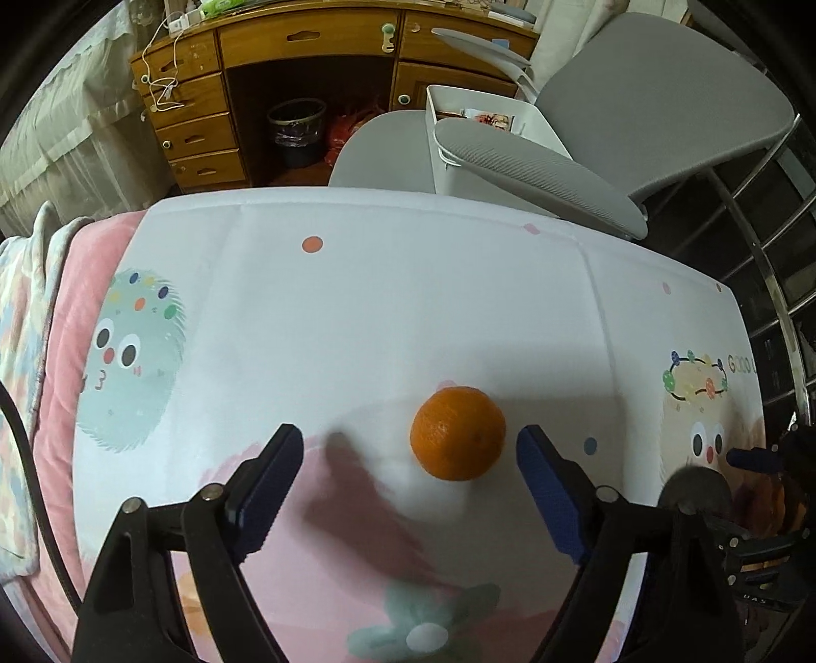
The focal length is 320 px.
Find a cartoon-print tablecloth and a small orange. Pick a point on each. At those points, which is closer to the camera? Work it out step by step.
Cartoon-print tablecloth: pixel (408, 306), depth ≈ 16.6 cm
Small orange: pixel (458, 434), depth ≈ 11.2 cm
Compare the depths: 11.2 < 16.6
Closer: small orange
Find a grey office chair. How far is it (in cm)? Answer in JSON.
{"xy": [587, 128], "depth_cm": 36.9}
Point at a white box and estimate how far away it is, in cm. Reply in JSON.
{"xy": [480, 103], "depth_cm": 51.2}
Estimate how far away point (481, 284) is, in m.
0.177
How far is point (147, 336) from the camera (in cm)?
14.0
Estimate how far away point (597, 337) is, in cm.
17.6
